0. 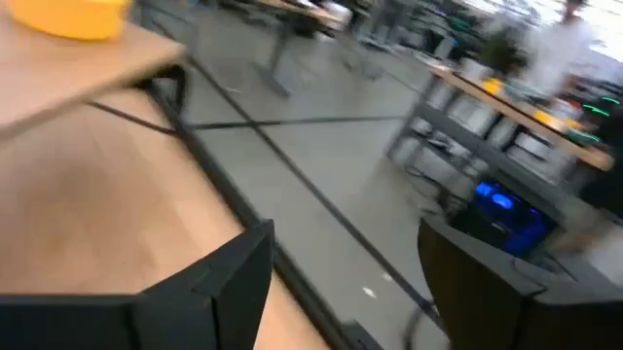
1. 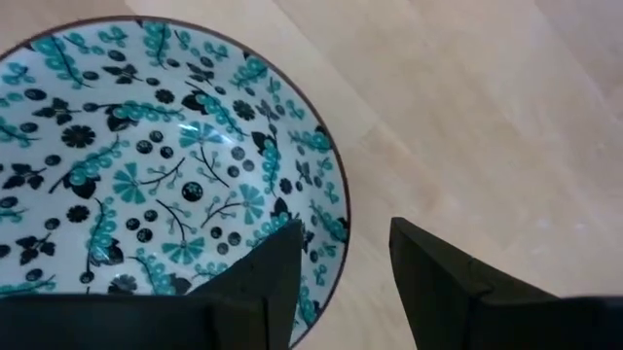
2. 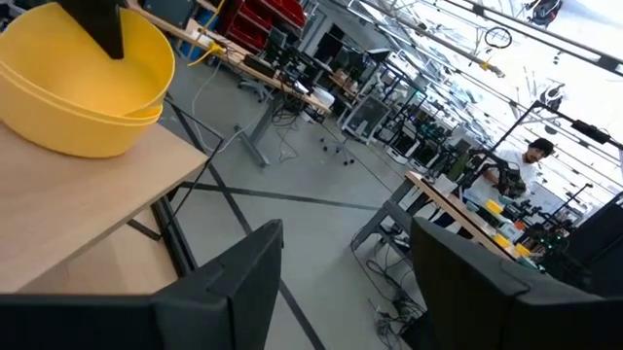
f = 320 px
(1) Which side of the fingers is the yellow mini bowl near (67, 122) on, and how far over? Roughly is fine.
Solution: Left by 196 mm
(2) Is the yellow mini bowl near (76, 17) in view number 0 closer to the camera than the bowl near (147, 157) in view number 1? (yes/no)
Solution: No
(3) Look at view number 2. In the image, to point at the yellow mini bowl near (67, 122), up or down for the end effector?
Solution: Up
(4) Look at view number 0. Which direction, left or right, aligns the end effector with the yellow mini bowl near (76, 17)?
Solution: Left
